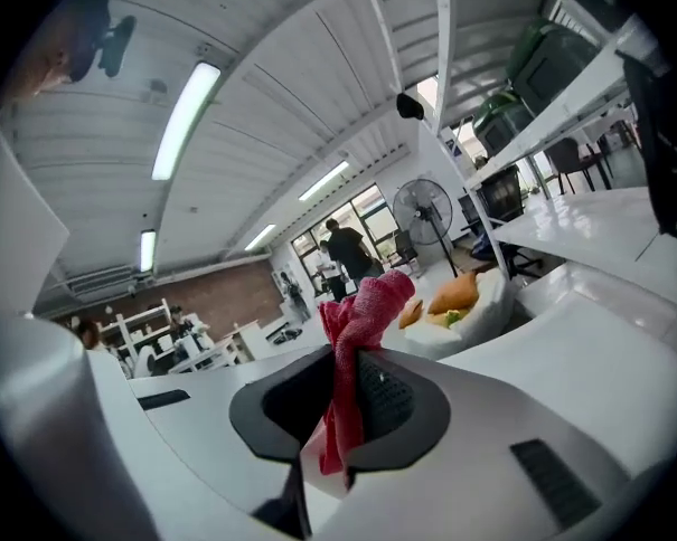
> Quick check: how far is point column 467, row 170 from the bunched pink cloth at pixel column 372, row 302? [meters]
4.883
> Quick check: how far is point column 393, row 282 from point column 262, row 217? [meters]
3.956
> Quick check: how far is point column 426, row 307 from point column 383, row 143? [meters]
3.615
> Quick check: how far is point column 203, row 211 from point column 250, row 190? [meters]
0.929
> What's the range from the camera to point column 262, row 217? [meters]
3.470
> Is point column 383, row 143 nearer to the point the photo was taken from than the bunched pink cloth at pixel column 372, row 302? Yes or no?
no
